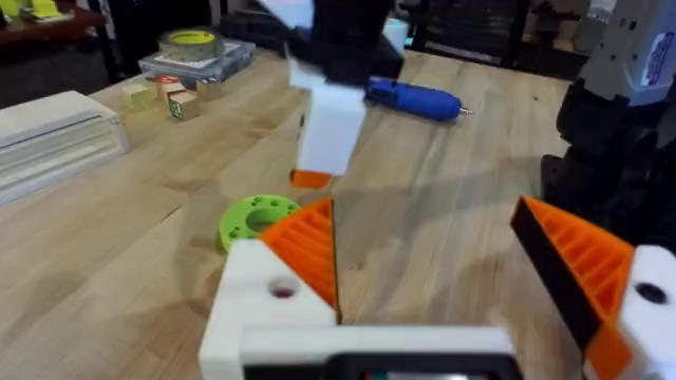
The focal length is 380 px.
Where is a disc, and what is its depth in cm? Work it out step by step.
Location: (257, 220)
Opposite edges: (218, 233), (288, 198)
Apparent size = √((288 - 218)² + (233 - 198)²) = 78 px
Physical size ≈ 8.3 cm
Depth = focal length × physical size / apparent size = 380 × 8.3 / 78 = 40.4 cm
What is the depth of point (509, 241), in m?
0.421
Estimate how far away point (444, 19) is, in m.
1.670
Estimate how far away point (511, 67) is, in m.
1.627
